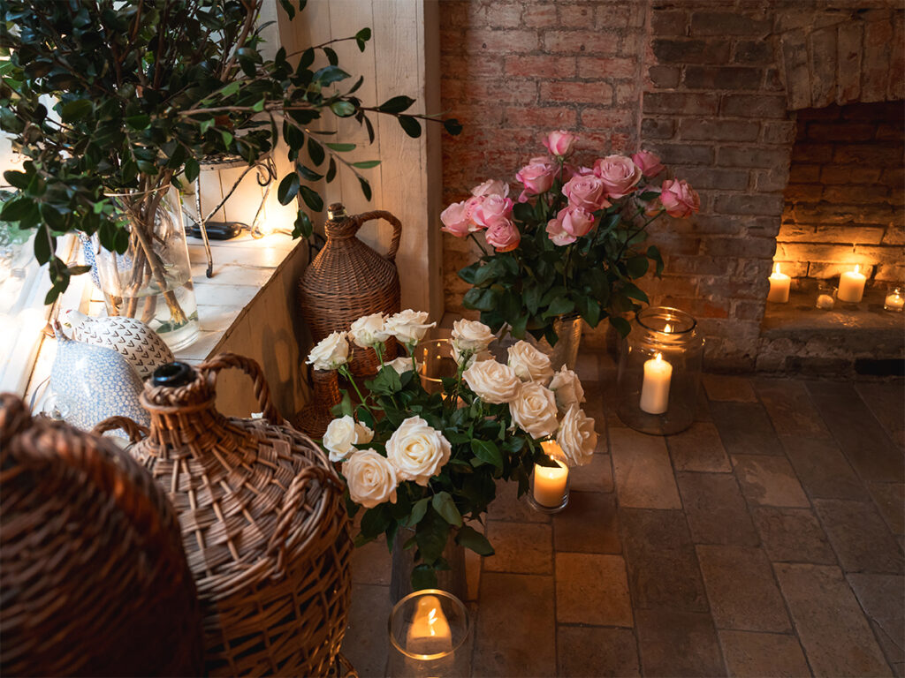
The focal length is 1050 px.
Give me a length estimate for the glass candle holder at <660, 372>. 0.30 m.
What's the pink rose bouquet at <566, 237>'s width? 0.54 m.
Tell me if the white rose bouquet at <444, 432> would slide into a 0.85 m opening without touching the sides. Yep.
In the real world, how wide is the glass candle holder at <660, 372>? 0.19 m.
